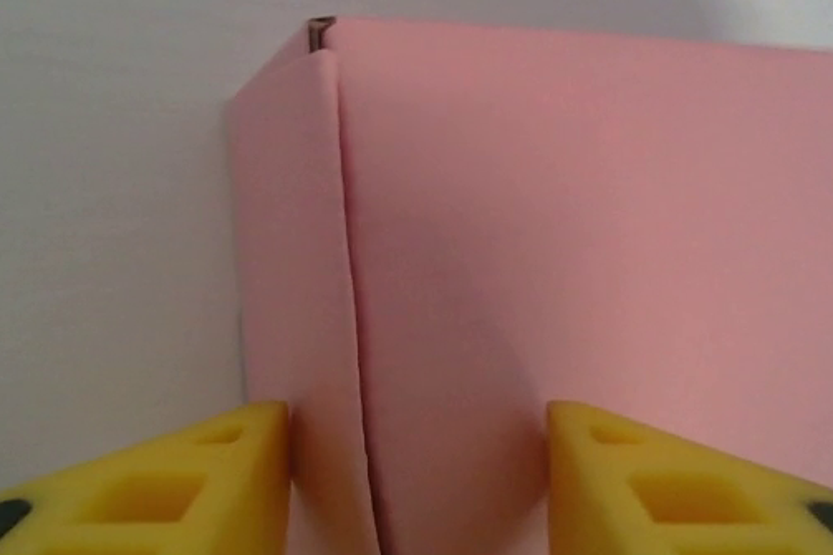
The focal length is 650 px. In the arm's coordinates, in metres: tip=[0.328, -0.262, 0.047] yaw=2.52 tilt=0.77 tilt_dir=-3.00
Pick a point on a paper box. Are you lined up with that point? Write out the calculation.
Paper box: pixel (495, 221)
Spot straight below the gripper: (428, 436)
Gap right in the picture ≈ 0.005 m
Gap up in the picture ≈ 0.031 m
Picture right, in the arm's axes = (cos(yaw), sin(yaw)) = (cos(2.52), sin(2.52)) = (-0.813, 0.582)
Picture up, in the arm's axes = (-sin(yaw), cos(yaw)) = (-0.582, -0.813)
Move = gap right × picture right + gap up × picture up = 0.005 × (-0.813, 0.582) + 0.031 × (-0.582, -0.813) = (-0.022, -0.022) m
Target = tip + move = (0.328, -0.262) + (-0.022, -0.022) = (0.306, -0.284) m
Distance to move = √((-0.022)² + (-0.022)²) = 0.031 m
Lined up (within 0.02 m)? 0.031 ≥ 0.02, so no
